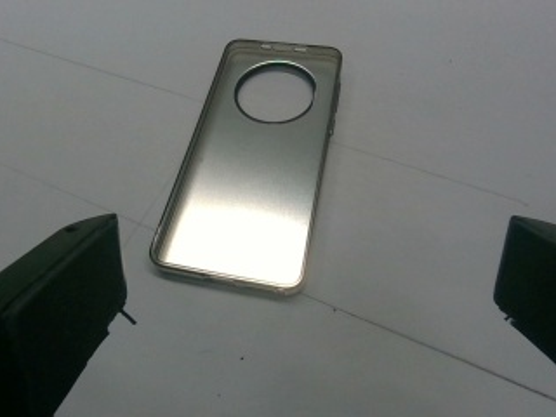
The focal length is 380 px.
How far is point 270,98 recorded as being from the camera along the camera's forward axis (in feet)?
0.814

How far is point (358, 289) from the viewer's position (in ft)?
0.606

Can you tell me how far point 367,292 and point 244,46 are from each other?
18.8 cm

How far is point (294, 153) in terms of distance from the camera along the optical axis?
8.86 inches

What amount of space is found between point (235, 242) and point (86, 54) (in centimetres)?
19.5

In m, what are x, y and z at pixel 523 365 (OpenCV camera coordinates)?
(0.107, 0.069, 0.165)

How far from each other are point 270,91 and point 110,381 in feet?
0.623

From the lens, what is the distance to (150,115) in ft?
0.806

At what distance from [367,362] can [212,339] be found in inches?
2.80

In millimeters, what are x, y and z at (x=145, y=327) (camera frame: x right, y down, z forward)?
(-64, 57, 180)

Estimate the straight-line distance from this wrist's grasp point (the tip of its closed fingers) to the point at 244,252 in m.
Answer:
0.089

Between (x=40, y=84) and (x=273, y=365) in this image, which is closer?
(x=273, y=365)

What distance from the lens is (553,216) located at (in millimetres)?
198

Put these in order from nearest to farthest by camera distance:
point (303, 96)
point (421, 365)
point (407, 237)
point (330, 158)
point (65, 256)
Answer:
point (65, 256) < point (421, 365) < point (407, 237) < point (330, 158) < point (303, 96)

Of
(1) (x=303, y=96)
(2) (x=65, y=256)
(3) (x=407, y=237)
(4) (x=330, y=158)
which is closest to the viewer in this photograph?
(2) (x=65, y=256)

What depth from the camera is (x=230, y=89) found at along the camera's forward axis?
9.91 inches

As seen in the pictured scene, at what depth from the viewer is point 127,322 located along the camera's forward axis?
0.595 ft

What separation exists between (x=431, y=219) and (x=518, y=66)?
0.137 meters

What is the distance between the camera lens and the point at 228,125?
0.238m

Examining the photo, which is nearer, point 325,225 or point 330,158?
point 325,225

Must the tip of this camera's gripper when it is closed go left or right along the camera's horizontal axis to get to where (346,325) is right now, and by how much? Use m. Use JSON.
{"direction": "right", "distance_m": 0.024}

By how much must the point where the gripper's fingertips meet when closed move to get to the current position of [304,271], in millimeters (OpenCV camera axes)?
(6, 25, 76)

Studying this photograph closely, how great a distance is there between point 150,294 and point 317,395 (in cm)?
9.3

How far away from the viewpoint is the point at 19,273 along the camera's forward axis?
0.208ft

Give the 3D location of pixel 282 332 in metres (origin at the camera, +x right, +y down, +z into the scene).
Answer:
(0.002, 0.058, 0.176)

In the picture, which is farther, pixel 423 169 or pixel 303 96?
pixel 303 96

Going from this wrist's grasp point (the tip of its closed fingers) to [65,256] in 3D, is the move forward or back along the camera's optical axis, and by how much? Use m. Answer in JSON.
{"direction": "back", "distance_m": 0.044}
